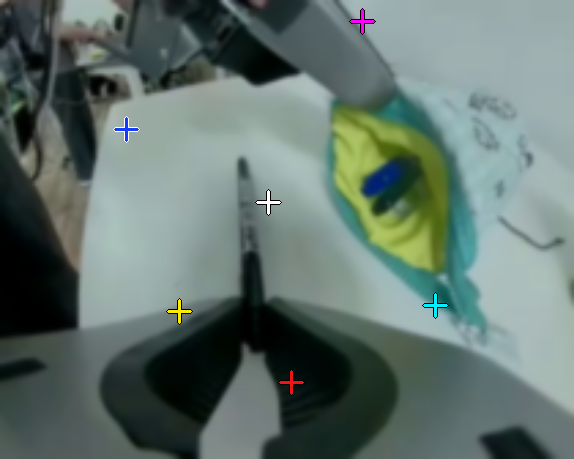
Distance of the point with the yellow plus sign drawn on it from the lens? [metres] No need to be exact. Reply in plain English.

Depth: 0.12 m.

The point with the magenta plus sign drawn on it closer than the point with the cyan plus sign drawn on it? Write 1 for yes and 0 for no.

0

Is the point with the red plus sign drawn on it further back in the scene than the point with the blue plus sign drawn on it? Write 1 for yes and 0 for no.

0

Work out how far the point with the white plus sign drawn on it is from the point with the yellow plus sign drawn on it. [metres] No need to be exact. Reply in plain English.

Around 0.09 m, point to point.

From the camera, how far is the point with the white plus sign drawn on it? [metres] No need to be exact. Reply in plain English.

Estimated at 0.17 m.

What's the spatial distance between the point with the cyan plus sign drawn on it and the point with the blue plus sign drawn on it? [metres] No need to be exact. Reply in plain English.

0.35 m or so.

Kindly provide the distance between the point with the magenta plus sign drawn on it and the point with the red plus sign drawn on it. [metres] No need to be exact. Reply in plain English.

Approximately 0.75 m.

